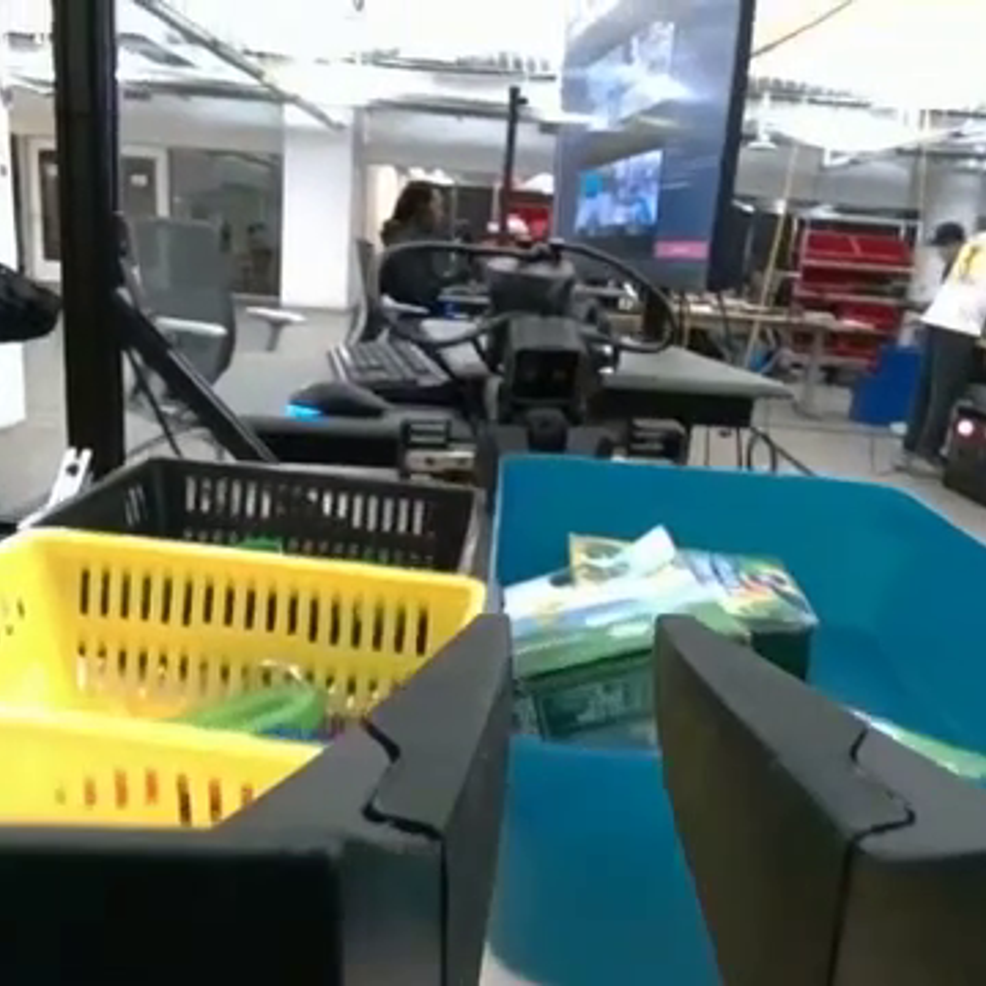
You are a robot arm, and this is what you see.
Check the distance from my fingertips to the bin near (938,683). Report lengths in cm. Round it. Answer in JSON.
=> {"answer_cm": 29}
